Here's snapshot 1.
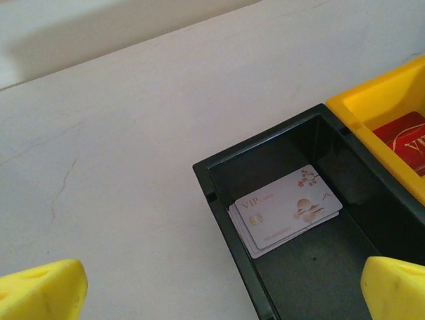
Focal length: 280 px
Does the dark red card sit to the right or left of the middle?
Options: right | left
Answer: right
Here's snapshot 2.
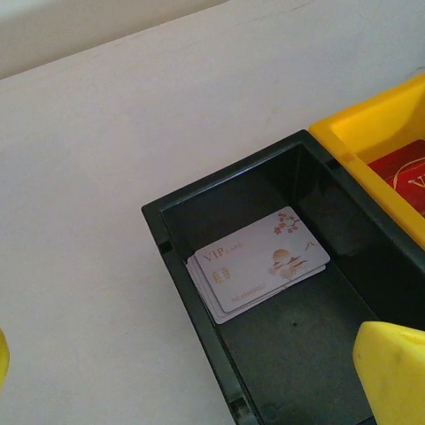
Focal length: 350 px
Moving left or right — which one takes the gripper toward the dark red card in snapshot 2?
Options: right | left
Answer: right
